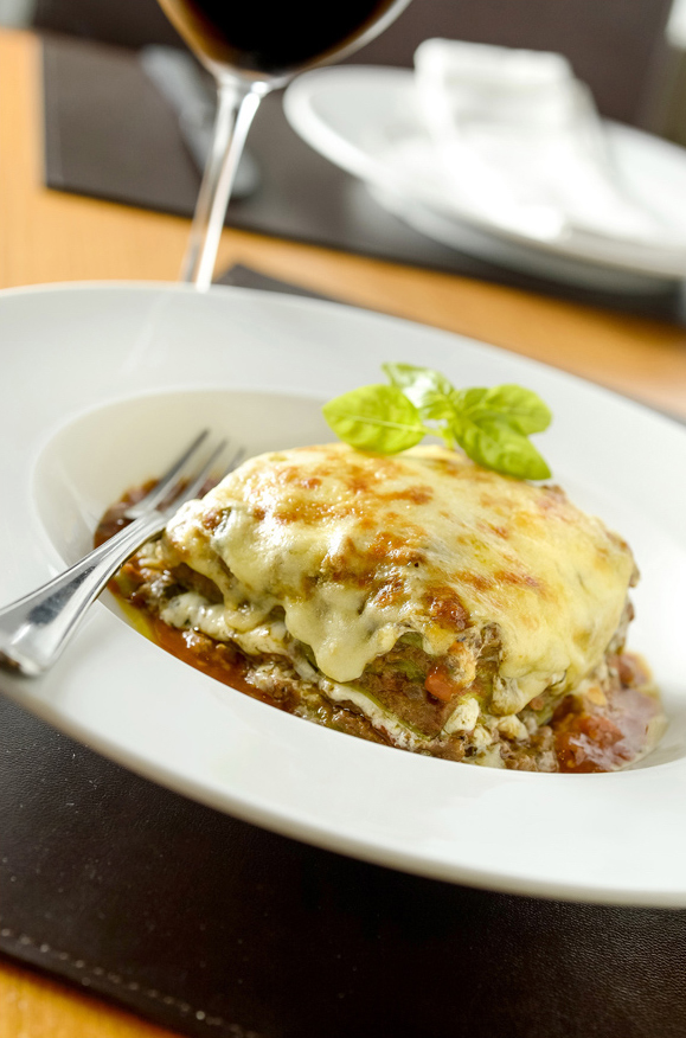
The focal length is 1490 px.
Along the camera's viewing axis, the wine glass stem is 46.1cm out.
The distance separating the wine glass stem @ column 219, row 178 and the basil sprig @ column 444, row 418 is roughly 12.1cm.
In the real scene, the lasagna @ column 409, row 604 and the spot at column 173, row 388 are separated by 12.8cm, point to point.
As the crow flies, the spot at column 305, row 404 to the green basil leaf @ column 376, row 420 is 7.1cm.
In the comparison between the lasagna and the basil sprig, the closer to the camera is the lasagna.
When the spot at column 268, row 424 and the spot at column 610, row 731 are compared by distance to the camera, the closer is the spot at column 610, row 731.
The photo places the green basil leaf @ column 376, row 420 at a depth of 38.1cm.
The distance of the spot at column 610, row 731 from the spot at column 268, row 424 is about 14.1cm.
